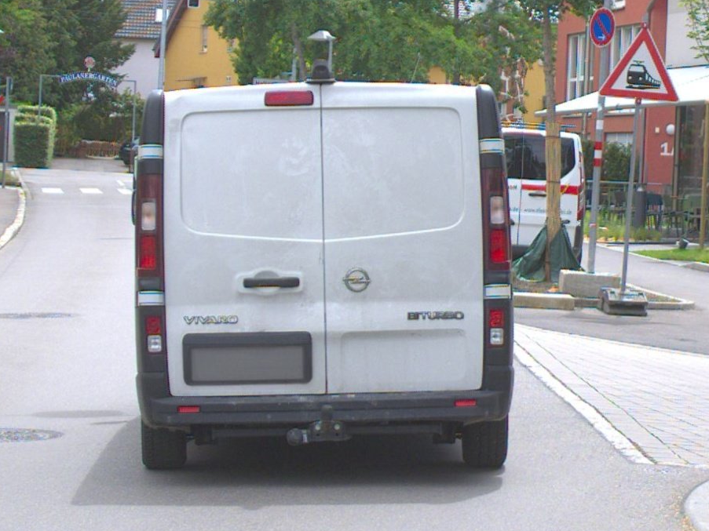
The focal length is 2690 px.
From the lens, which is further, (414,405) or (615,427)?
(615,427)

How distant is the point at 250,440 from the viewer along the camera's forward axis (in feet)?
41.0

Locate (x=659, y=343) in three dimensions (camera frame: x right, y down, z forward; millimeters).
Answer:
(2787, 716, 24596)

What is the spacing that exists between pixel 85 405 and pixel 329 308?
5530 mm

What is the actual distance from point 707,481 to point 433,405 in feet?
6.06

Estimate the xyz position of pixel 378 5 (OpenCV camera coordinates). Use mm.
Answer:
(622, -6563, 68278)

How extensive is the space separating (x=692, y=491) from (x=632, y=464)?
1.11 m

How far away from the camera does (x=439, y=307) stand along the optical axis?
1255 centimetres

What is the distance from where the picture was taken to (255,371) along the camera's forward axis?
12.5m

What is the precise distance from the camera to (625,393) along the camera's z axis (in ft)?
61.8

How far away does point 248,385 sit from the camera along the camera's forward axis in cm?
1260

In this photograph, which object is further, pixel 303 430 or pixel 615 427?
pixel 615 427

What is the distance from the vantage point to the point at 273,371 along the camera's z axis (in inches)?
493

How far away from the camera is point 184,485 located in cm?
1327

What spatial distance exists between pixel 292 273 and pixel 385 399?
725mm

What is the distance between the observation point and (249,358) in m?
12.5

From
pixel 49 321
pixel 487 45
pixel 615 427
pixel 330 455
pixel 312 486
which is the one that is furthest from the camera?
pixel 487 45

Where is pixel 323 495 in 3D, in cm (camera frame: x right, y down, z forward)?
(-15, 109, 1286)

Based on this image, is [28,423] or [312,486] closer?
[312,486]

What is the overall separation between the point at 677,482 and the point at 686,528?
6.45 ft

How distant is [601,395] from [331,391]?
244 inches

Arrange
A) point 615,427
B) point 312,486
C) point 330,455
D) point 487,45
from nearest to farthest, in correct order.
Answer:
point 330,455, point 312,486, point 615,427, point 487,45

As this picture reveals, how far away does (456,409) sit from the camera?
12488 millimetres
